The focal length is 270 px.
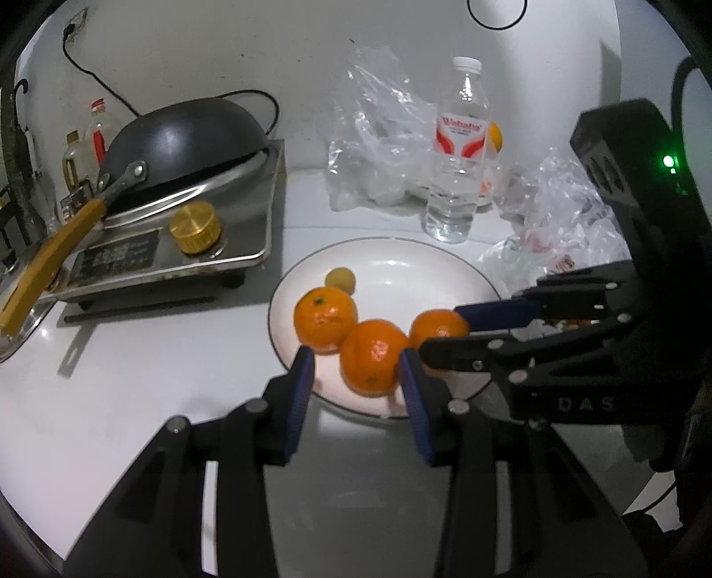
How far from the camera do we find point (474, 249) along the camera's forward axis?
1.021 feet

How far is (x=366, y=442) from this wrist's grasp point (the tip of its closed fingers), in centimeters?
6.0

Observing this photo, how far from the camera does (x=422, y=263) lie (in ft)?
0.81

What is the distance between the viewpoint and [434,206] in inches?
11.83

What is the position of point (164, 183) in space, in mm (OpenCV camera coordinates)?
(-218, -119, 241)

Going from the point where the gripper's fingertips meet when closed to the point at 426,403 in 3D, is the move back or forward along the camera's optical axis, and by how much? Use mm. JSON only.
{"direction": "back", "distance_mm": 49}

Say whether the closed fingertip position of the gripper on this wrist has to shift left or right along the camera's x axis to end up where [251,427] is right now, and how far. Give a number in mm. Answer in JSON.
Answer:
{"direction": "left", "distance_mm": 29}

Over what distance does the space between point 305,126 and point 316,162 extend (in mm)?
91

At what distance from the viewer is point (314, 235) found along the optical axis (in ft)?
1.07

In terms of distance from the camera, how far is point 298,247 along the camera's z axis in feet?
1.01

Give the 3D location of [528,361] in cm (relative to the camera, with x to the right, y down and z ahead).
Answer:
(6.9, 2.9, 8.9)

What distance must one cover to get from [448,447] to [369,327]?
0.09 m

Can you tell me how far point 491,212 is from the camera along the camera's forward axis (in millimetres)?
401

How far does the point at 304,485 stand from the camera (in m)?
0.12

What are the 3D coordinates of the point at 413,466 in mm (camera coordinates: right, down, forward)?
(35, 104, 131)

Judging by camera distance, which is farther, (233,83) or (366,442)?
(233,83)

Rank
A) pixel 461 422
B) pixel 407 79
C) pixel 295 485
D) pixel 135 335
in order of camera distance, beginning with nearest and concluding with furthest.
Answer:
pixel 461 422, pixel 295 485, pixel 135 335, pixel 407 79

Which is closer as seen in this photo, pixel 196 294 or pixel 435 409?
pixel 435 409

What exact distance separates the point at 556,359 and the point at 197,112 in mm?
429

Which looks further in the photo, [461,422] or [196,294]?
[196,294]

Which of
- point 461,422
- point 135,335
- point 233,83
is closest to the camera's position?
point 461,422

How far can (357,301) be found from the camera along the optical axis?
228 mm

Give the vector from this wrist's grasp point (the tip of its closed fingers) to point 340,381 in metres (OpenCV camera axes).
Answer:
(-0.009, 0.024, 0.033)

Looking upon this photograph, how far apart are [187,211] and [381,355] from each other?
6.65 inches

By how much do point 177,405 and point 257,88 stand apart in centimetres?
56.7

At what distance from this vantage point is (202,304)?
9.15 inches

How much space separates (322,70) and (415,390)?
588 millimetres
